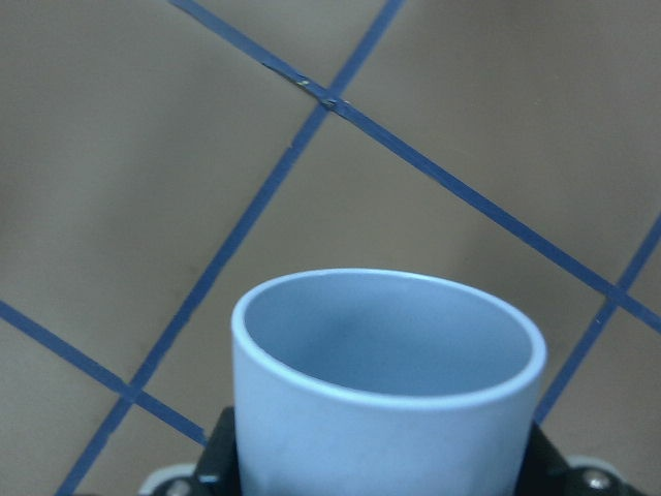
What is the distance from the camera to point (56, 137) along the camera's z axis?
31.5cm

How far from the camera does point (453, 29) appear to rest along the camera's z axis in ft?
1.078

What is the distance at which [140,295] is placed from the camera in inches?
12.56

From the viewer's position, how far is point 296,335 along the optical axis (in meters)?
0.164

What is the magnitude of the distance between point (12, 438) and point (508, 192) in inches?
14.65

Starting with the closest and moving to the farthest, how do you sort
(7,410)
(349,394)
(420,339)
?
(349,394)
(420,339)
(7,410)

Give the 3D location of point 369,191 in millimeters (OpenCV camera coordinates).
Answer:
(25, -40, 327)

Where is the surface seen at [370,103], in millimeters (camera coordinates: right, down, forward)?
(26, -99, 326)

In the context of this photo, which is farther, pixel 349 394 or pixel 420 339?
pixel 420 339

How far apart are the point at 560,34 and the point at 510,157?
3.65 inches

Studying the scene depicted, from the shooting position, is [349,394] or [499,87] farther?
[499,87]

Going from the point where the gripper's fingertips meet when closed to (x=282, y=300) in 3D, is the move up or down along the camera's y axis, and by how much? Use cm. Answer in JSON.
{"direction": "up", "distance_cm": 4.1}

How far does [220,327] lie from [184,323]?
2.4 centimetres

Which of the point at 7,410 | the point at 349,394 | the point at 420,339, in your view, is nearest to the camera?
the point at 349,394

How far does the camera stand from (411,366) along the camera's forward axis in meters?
0.174

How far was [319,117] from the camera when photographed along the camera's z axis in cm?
32.4

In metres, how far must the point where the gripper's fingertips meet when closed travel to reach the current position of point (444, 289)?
0.056

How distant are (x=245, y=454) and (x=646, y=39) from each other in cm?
38.0

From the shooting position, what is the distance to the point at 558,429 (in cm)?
33.6

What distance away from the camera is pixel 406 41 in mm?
327

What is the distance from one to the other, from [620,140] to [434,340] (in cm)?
25.7

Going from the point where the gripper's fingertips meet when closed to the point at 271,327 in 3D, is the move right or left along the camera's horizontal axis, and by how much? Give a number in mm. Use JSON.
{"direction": "left", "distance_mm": 32}

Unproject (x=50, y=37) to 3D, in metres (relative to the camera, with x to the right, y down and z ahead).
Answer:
(-0.185, -0.140, 0.314)

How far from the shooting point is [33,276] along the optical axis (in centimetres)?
31.5

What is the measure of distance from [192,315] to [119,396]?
0.072 m

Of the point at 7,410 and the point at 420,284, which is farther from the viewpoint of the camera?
the point at 7,410

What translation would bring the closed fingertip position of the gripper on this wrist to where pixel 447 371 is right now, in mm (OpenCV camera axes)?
(30, -14, 12)
